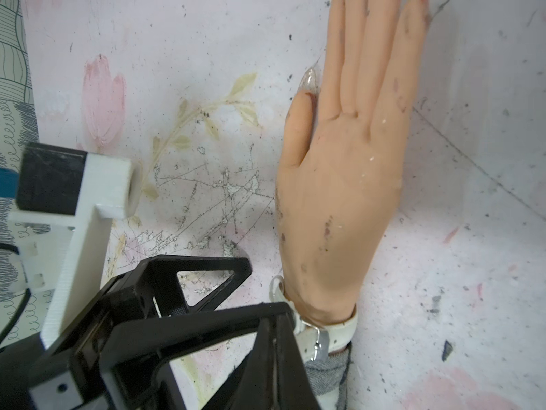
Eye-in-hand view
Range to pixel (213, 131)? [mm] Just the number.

209

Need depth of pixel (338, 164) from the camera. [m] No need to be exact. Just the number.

0.12

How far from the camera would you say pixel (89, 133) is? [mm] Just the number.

327

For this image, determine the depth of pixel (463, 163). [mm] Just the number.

124

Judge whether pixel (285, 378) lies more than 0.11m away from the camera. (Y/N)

N.

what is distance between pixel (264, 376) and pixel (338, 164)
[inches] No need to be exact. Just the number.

4

